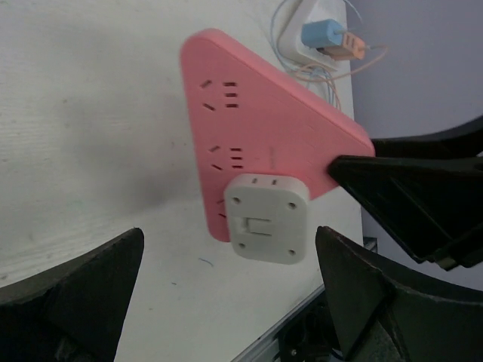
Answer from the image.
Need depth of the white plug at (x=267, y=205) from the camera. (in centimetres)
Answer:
18.3
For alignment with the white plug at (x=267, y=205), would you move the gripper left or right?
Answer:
right
